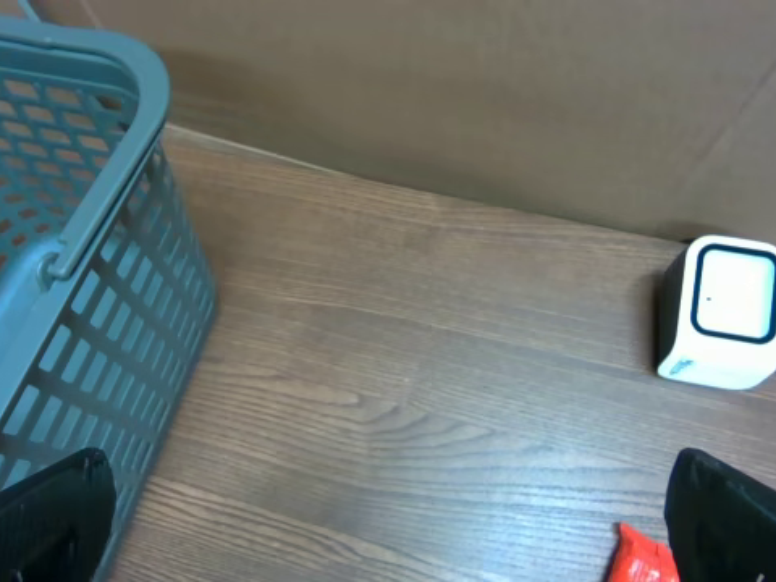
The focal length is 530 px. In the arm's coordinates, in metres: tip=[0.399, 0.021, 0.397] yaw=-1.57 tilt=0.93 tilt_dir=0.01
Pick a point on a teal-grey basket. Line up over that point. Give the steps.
Teal-grey basket: pixel (41, 285)
Spot straight below the gripper: (382, 545)
Gap right in the image ~ -0.181 m
Gap up in the image ~ 0.115 m
Image right, in the arm's axes = (cos(yaw), sin(yaw)) = (cos(-1.57), sin(-1.57)) = (0.001, -1.000)
Image up, in the arm's axes = (-sin(yaw), cos(yaw)) = (1.000, 0.001)
Move = gap right * image right + gap up * image up = -0.181 * (0.001, -1.000) + 0.115 * (1.000, 0.001) = (0.115, 0.181) m
New position = tip + move = (0.399, 0.021) + (0.115, 0.181) = (0.514, 0.202) m
Length of the move = sqrt(0.115**2 + 0.181**2) = 0.214 m
Lined up to begin with (within 0.02 m)? 0.214 >= 0.02, so no
